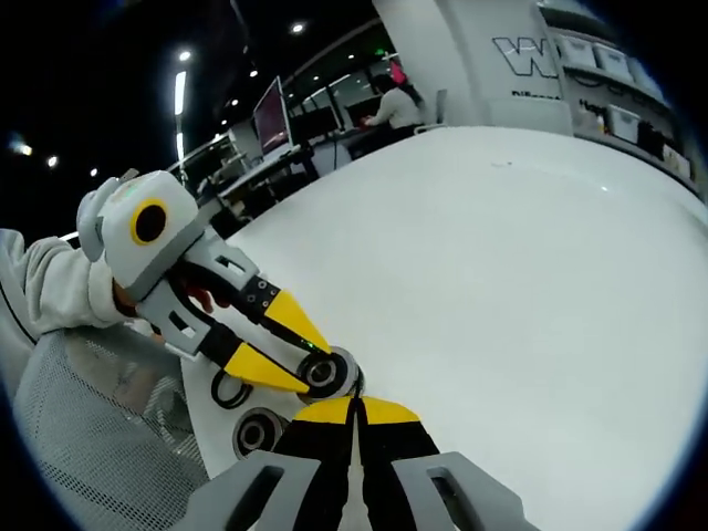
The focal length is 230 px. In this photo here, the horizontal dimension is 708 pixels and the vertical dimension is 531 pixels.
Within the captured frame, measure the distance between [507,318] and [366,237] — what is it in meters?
0.183

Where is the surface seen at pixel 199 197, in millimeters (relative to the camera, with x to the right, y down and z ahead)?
(-2412, -1290, 2832)

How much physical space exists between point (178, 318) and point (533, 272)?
0.864 feet

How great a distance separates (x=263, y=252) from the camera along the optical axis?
0.348 m

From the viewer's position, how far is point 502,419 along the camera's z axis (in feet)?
0.294

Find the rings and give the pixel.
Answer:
(228,388)

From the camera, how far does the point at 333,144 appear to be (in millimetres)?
1830

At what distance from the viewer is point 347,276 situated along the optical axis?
0.750 feet

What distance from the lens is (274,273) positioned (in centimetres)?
28.4

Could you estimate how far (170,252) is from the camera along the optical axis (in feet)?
0.392

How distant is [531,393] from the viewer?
92 mm

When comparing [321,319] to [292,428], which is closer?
[292,428]

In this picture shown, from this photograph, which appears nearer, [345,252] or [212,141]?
[345,252]

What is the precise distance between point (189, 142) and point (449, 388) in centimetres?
533.0

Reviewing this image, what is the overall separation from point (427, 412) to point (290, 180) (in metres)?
2.817

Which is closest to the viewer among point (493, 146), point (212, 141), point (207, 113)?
point (493, 146)

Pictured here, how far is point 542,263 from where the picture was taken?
153mm

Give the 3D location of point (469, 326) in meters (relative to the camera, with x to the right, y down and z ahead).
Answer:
(0.075, 0.030, 0.142)
